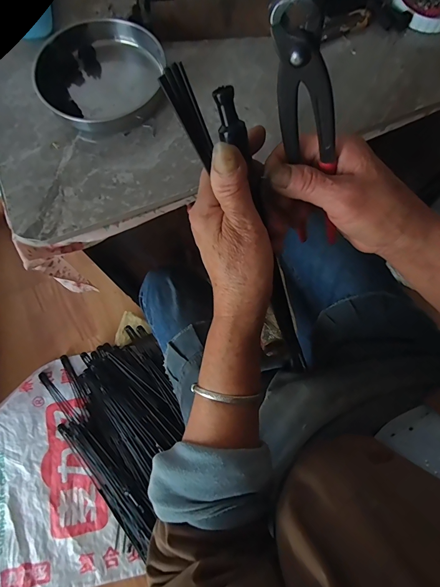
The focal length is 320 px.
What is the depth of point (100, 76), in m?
0.349
